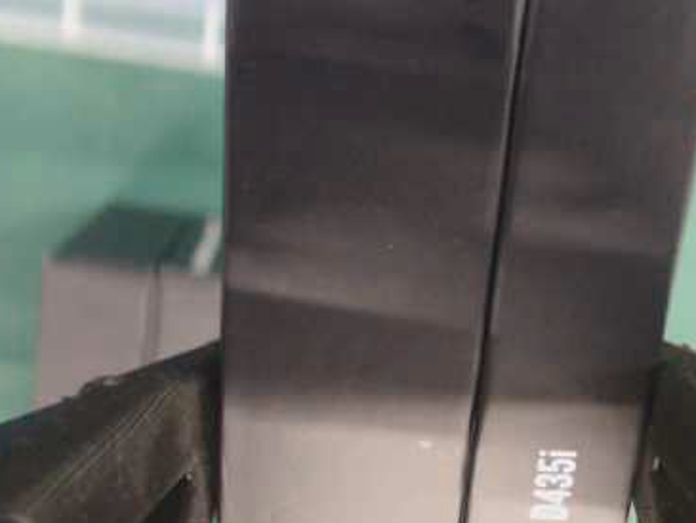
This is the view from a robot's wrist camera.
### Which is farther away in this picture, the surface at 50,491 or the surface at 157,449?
The surface at 157,449.

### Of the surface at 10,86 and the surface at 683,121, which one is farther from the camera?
The surface at 10,86.

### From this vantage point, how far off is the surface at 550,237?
12.7 centimetres.

